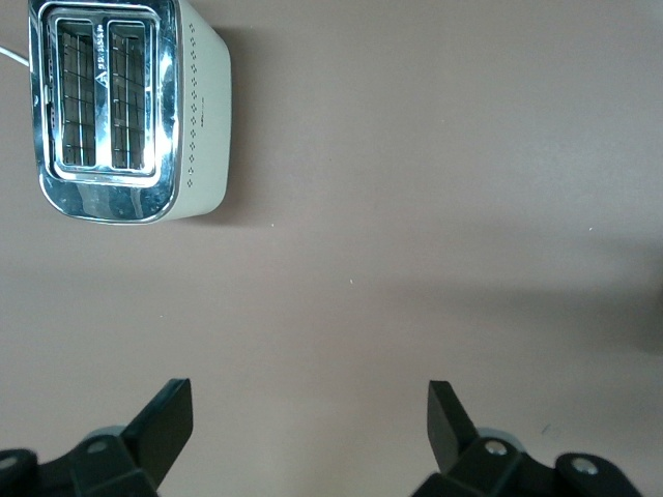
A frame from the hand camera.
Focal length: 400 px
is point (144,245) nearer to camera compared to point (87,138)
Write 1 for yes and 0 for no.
0
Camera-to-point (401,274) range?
Looks like 0.58 meters.
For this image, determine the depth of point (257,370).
I'd estimate 0.62 meters.
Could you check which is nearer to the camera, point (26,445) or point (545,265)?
The closer one is point (545,265).
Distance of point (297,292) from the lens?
Its depth is about 0.59 meters.
